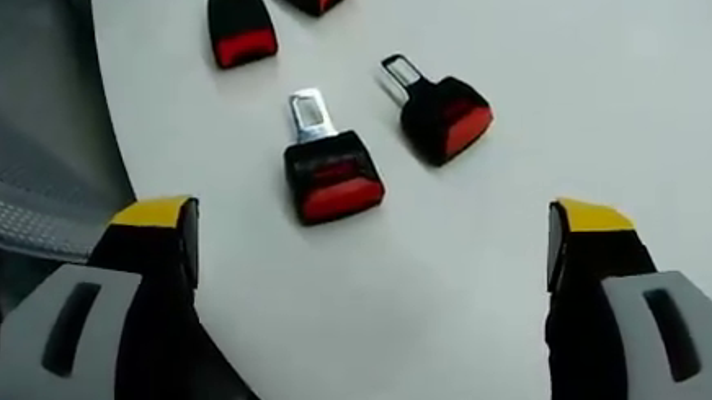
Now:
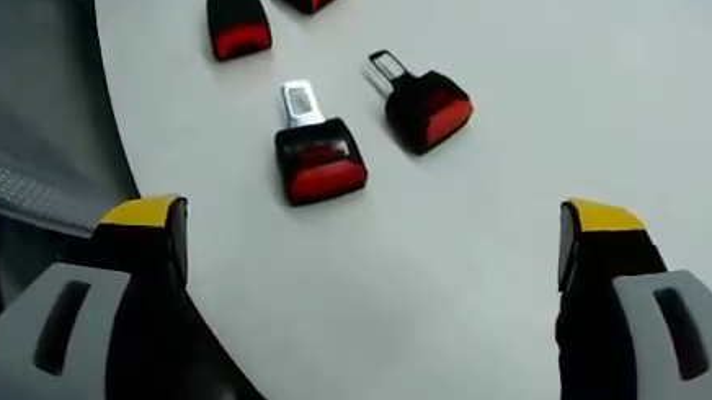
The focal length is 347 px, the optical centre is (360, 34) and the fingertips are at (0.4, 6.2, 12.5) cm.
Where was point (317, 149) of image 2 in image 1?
[330, 167]
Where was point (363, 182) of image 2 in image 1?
[379, 199]
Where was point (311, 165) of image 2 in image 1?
[324, 185]
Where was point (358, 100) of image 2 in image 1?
[371, 107]
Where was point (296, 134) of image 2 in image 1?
[307, 150]
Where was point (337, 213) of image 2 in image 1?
[351, 231]
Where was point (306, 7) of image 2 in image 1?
[313, 9]
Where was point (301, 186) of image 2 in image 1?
[313, 207]
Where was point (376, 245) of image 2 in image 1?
[390, 261]
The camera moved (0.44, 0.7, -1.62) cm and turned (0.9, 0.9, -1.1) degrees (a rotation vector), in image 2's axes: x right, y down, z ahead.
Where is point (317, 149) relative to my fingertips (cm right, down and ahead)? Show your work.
In image 1: (330, 167)
Lens distortion: small
Without the rotation = (330, 167) rotated by (-0.9, -0.9, 1.1) degrees = (322, 173)
Disparity in y = 173 - 149 = 24 px
Pixels from centre = 173 - 34 = 139 px
Depth = (focal length * move down - pixels from centre * move ahead) / disparity = (347 * 0.7 - 139 * (-1.62)) / 24 = (242.9 - (-225.18)) / 24 = 468.08 / 24 = 19.5 cm
Right of the camera: about -2.5 cm
Down from the camera: about 6.8 cm
Offset = (right, down, depth) - fingertips = (-2.5, 6.8, 19.5) - (0.4, 6.2, 12.5) = (-2.9, 0.6, 7.0) cm
Between the fingers? no
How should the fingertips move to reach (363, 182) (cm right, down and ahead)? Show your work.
In image 1: (379, 199)
Lens distortion: too large to triangulate
Estimated depth: about 20.3 cm
Right of the camera: about 0.2 cm
Down from the camera: about 9.2 cm
Offset = (right, down, depth) - fingertips = (0.2, 9.2, 20.3) - (0.4, 6.2, 12.5) = (-0.2, 3.0, 7.8) cm
Between the fingers? no
